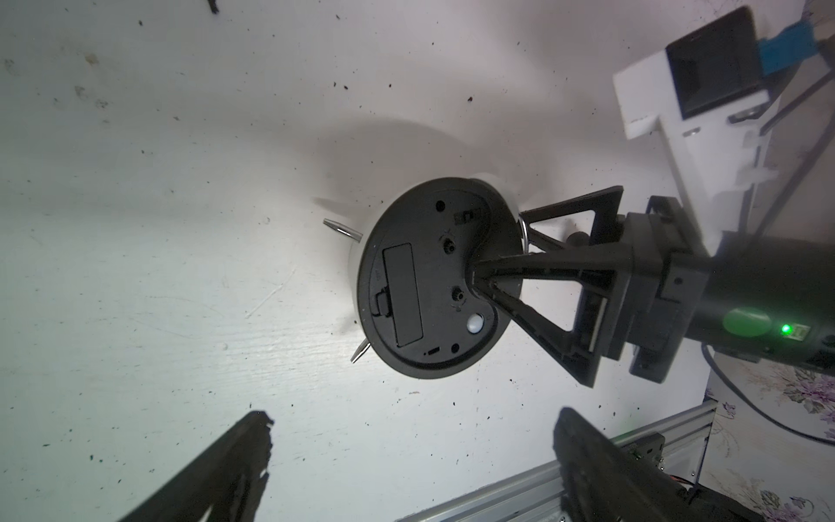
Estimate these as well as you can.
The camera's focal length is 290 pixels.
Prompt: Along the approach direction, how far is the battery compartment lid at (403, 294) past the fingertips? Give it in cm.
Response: 7.8 cm

